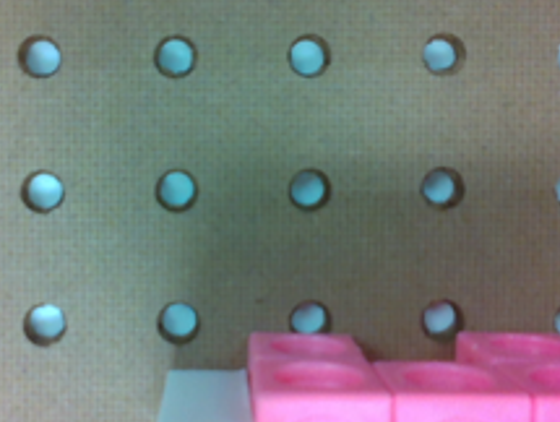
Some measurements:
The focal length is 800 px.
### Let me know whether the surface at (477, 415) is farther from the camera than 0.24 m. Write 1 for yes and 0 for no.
0

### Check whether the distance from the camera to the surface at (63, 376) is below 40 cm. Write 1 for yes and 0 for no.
1

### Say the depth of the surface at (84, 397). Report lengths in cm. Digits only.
15.2

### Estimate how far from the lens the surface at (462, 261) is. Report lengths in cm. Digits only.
15.6

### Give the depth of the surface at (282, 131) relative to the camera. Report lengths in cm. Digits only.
15.1

